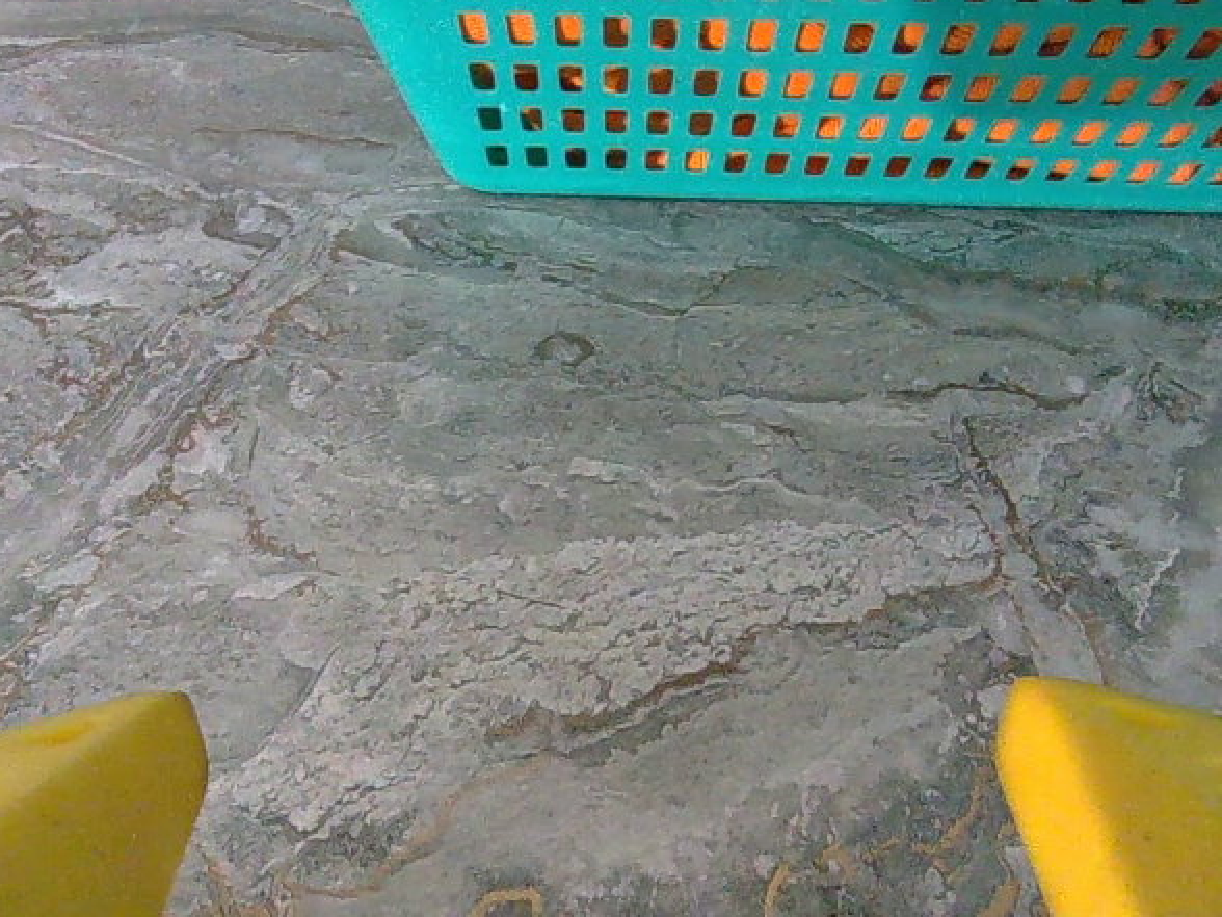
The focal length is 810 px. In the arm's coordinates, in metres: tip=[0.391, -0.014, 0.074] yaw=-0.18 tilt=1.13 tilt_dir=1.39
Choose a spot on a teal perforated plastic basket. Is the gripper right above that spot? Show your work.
Teal perforated plastic basket: pixel (400, 3)
Spot straight below the gripper: (605, 839)
Gap right in the picture: about -0.040 m
Gap up in the picture: about 0.149 m
Picture right, in the arm's axes = (cos(yaw), sin(yaw)) = (cos(-0.18), sin(-0.18)) = (0.984, -0.179)
Picture up, in the arm's axes = (-sin(yaw), cos(yaw)) = (0.179, 0.984)
Move = gap right * picture right + gap up * picture up = -0.040 * (0.984, -0.179) + 0.149 * (0.179, 0.984) = (-0.013, 0.154) m
Goal = tip + move = (0.391, -0.014) + (-0.013, 0.154) = (0.378, 0.140) m
Length of the move = sqrt((-0.013)^2 + 0.154^2) = 0.155 m
Lined up (within 0.02 m)? 0.155 >= 0.02, so no
